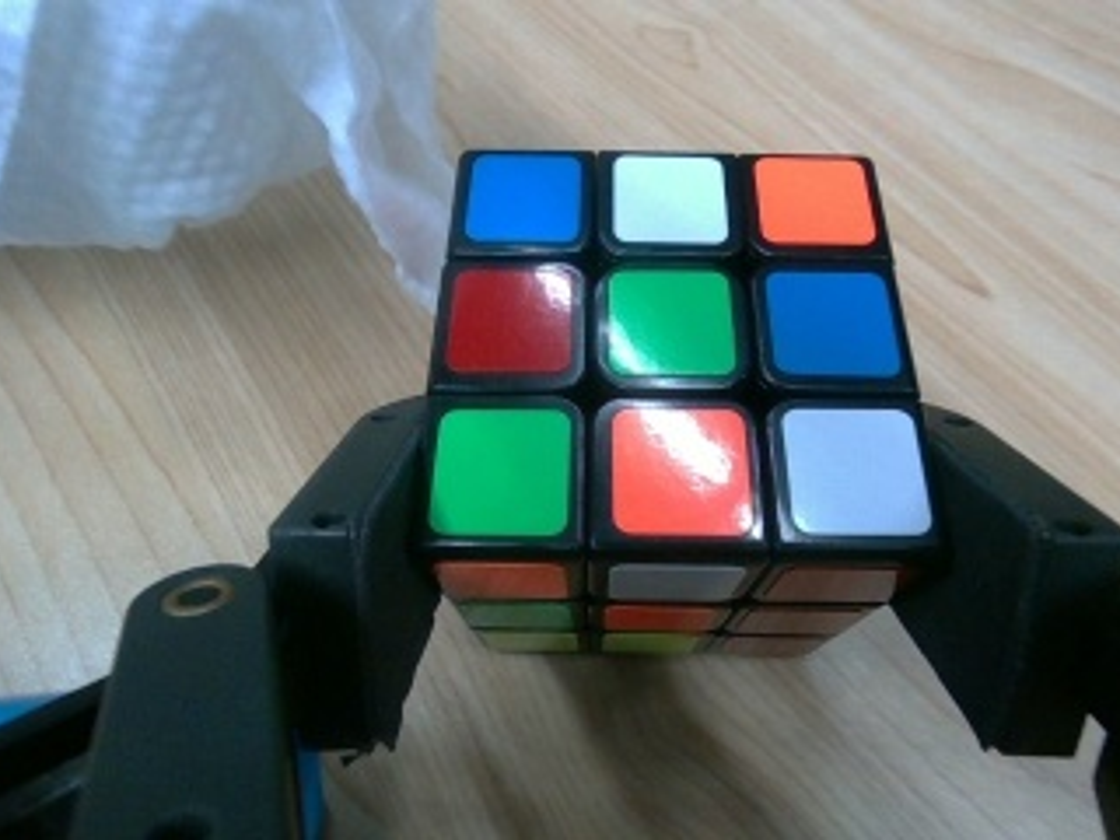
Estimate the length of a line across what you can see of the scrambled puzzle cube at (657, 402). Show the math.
Real size ≈ 4.8 cm
Edges: (435, 402), (915, 402)
Size in pixels = 915 - 435 = 480 px
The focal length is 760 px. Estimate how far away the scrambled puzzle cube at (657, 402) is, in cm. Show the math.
Distance from the camera = focal length × real size / size in pixels = 760 × 4.8 / 480 = 7.6 cm
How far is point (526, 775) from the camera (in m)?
0.12
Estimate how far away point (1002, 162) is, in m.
0.18
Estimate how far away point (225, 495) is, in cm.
14.3
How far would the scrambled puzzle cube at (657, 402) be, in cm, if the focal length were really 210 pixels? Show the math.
Distance from the camera = focal length × real size / size in pixels = 210 × 4.8 / 480 = 2.1 cm
